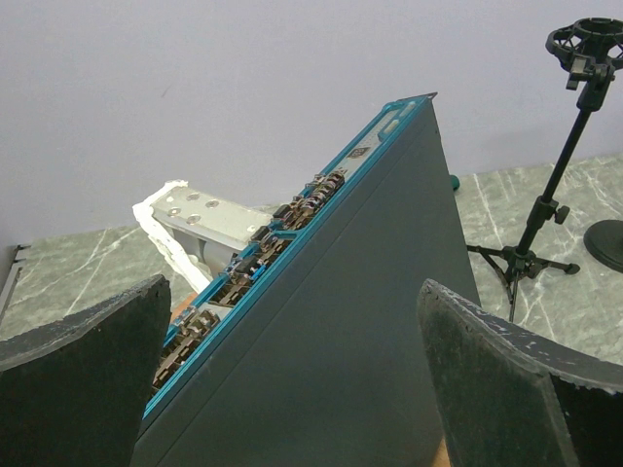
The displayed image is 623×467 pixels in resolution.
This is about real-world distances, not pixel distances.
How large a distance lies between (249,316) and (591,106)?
38.3cm

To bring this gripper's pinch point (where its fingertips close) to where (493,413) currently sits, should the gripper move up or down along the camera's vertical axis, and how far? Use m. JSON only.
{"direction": "down", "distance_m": 0.021}

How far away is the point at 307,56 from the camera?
0.58 m

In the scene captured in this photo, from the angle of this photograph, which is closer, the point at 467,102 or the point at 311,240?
the point at 311,240

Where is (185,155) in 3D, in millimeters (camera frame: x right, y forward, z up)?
(-193, 642, 120)

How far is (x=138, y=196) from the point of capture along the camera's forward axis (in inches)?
26.36

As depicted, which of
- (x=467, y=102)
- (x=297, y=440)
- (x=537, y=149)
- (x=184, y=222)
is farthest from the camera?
(x=537, y=149)

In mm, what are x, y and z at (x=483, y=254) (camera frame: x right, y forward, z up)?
(252, 615, -31)

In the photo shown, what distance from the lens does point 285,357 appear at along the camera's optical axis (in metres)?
0.23

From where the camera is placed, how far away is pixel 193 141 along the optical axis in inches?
24.81

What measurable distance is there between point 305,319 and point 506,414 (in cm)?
16.7

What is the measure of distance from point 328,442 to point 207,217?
17.0 centimetres

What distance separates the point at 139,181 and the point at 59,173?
11.1 centimetres

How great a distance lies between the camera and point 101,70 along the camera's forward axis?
0.54 m

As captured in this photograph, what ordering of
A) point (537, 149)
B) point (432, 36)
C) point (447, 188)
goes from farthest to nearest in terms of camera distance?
point (537, 149), point (432, 36), point (447, 188)

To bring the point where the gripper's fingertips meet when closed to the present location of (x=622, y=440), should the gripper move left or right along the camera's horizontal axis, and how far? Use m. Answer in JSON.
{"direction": "right", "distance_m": 0.048}

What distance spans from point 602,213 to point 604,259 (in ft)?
0.41

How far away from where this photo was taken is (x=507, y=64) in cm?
65.6

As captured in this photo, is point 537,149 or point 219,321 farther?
point 537,149

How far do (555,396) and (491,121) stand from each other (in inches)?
28.98

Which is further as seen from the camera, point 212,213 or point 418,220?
point 418,220

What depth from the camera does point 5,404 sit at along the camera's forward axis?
0.07 m

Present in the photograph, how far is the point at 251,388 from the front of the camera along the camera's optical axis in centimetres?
21.3

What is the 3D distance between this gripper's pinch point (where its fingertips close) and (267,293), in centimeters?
7.7

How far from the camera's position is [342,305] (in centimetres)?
27.5

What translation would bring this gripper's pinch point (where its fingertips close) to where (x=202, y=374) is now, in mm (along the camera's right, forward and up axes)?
(-43, 41, -46)

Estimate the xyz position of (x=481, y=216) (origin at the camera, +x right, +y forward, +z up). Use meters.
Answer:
(0.283, 0.700, 0.028)
